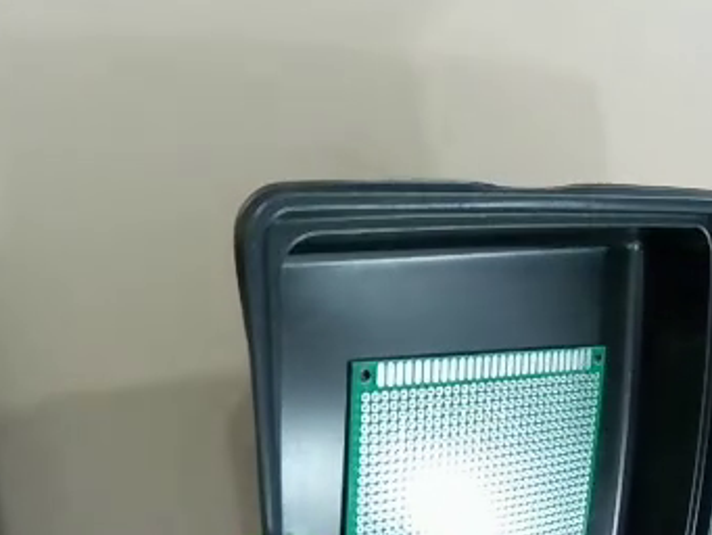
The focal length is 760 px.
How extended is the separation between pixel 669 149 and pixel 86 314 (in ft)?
0.736

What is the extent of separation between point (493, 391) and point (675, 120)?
0.172 m

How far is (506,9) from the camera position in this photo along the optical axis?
0.246 meters

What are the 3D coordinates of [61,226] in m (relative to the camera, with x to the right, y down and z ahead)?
(-0.080, -0.012, 0.194)

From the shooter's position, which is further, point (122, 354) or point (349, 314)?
point (122, 354)

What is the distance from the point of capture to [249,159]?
0.214 metres

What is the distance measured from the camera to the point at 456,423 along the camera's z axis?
0.169 meters

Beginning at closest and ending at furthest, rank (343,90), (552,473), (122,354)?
(552,473)
(122,354)
(343,90)

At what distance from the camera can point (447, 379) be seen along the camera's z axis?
0.167 m

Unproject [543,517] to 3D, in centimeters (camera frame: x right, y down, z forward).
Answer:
(4.9, 6.3, 18.2)

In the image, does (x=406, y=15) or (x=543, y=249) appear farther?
(x=406, y=15)

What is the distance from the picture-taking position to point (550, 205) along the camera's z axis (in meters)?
0.144

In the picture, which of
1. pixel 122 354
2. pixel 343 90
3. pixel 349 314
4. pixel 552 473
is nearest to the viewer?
pixel 349 314

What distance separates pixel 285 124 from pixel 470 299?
8.4 centimetres

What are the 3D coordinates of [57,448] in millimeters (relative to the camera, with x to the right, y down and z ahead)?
(-84, 50, 197)

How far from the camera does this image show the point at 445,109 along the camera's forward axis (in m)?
0.239

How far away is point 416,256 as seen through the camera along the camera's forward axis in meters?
0.161

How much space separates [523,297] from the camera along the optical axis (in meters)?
0.172

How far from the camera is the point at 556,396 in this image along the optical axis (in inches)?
7.00

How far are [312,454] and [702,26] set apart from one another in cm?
24.9

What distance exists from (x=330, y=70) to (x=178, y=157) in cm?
5.4

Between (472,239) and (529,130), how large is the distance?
0.104m

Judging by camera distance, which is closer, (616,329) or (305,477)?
(305,477)
